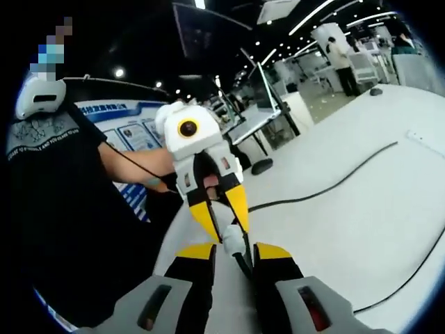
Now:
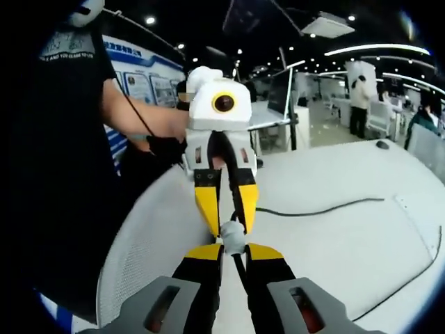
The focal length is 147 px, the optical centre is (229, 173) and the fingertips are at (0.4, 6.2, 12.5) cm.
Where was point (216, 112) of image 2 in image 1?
[185, 138]
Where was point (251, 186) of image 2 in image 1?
[236, 188]
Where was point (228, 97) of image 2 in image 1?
[189, 122]
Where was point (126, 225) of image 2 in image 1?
[160, 258]
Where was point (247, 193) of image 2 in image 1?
[234, 195]
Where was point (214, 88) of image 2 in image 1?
[175, 119]
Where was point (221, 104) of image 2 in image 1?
[186, 130]
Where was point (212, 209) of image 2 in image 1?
[207, 220]
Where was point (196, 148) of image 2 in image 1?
[185, 175]
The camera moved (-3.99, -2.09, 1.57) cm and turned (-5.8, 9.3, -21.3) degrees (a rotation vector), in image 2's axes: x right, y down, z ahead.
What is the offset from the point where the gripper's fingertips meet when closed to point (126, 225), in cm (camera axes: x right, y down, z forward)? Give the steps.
Same point in image 1: (160, 258)
Lens distortion: noticeable, but triangulation still works here
With the camera's turn undone = (160, 258) rotated by (5.8, -9.3, 21.3) degrees = (106, 211)
Parallax in x = 106 − 126 = -20 px
Pixels from centre = 106 − 229 = -123 px
Depth = (focal length × move right − pixels from centre × move ahead) ÷ parallax = (147 × (-3.99) − (-123) × 1.57) ÷ (-20) = (-586.53 − (-193.11)) ÷ (-20) = -393.42 ÷ (-20) = 19.7 cm
Right of the camera ≈ -17.9 cm
Down from the camera ≈ 9.1 cm
Offset = (right, down, depth) − fingertips = (-17.9, 9.1, 19.7) − (0.4, 6.2, 12.5) = (-18.3, 2.9, 7.2) cm
Between the fingers? no
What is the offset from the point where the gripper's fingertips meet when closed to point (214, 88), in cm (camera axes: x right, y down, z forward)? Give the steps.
Same point in image 1: (175, 119)
Lens distortion: noticeable, but triangulation still works here
With the camera's turn undone = (175, 119) rotated by (5.8, -9.3, 21.3) degrees = (173, 74)
Parallax in x = 173 − 214 = -41 px
Pixels from centre = 173 − 229 = -56 px
Depth = (focal length × move right − pixels from centre × move ahead) ÷ parallax = (147 × (-3.99) − (-56) × 1.57) ÷ (-41) = (-586.53 − (-87.92)) ÷ (-41) = -498.61 ÷ (-41) = 12.2 cm
Right of the camera ≈ -1.4 cm
Down from the camera ≈ -8.0 cm
Offset = (right, down, depth) − fingertips = (-1.4, -8.0, 12.2) − (0.4, 6.2, 12.5) = (-1.8, -14.2, -0.3) cm
Between the fingers? no
